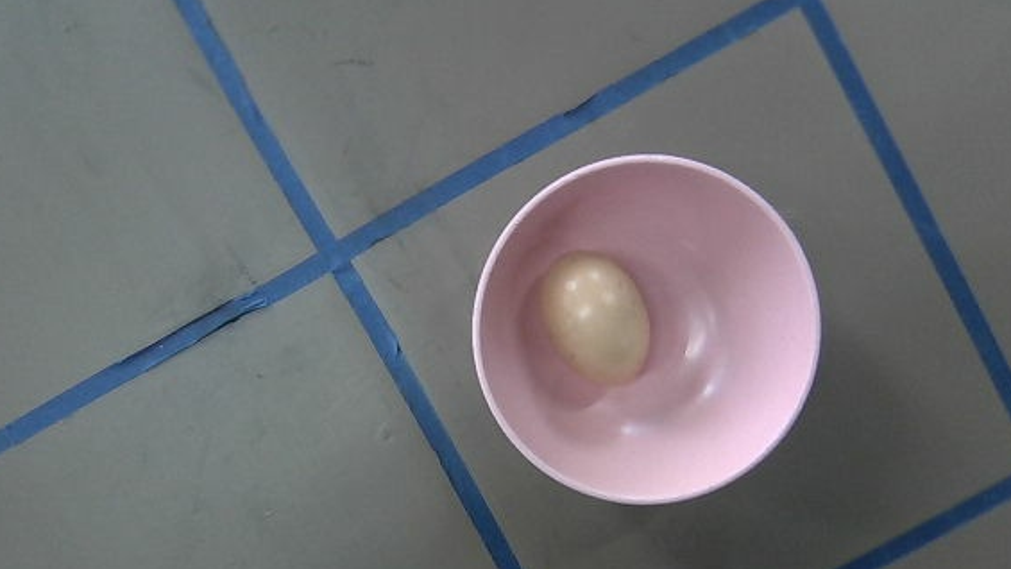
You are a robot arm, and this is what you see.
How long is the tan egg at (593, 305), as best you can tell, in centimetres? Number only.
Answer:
5.8
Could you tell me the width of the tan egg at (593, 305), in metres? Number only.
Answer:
0.040
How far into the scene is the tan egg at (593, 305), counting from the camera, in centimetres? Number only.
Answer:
33.9
